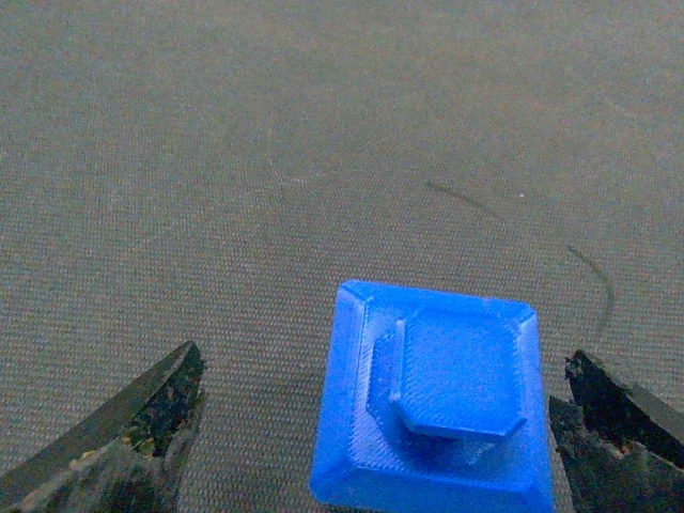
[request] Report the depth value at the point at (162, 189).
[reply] Roughly 19.4 cm
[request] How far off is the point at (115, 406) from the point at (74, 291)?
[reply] Roughly 11.1 cm
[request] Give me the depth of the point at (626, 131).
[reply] Roughly 23.7 cm
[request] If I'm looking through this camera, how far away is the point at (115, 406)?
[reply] Roughly 7.5 cm
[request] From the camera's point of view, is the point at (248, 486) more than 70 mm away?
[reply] Yep
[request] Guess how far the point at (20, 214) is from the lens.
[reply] Roughly 18.2 cm
